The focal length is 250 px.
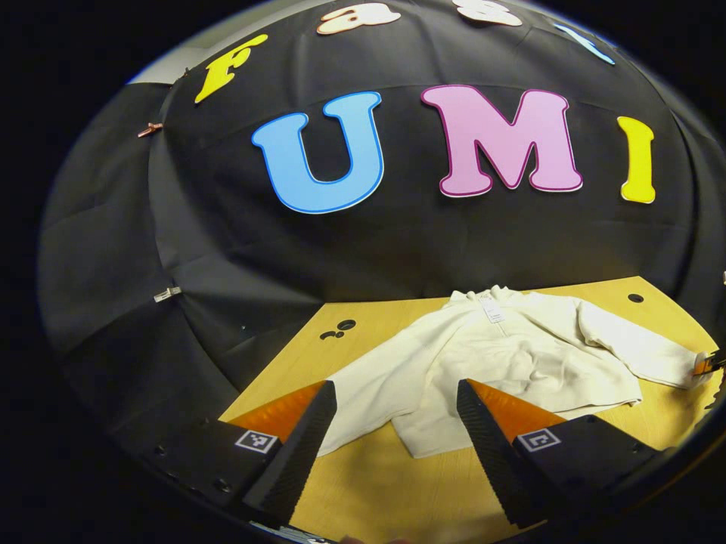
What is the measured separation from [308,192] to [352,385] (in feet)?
1.660

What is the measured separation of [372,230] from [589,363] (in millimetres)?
577

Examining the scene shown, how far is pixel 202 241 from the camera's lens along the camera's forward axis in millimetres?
682

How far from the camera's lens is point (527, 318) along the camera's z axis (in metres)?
0.461

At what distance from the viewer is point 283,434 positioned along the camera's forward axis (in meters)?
0.080

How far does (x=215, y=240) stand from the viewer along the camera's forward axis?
27.36 inches

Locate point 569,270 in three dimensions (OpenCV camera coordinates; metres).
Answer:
(0.558, -0.010, 0.485)

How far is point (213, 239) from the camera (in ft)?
2.270

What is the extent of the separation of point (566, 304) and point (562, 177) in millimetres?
358

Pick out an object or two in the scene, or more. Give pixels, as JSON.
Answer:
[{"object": "wooden table", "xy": [382, 483]}]

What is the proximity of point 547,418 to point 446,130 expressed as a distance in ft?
1.816

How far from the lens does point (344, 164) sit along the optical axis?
0.513 metres

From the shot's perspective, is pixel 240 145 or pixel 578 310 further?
pixel 240 145

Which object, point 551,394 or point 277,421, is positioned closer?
point 277,421

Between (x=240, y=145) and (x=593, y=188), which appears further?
(x=240, y=145)

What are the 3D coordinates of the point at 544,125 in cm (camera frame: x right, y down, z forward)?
(37.4, -37.6, 31.9)

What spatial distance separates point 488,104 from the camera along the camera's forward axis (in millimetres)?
346

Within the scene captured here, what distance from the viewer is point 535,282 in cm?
54.0
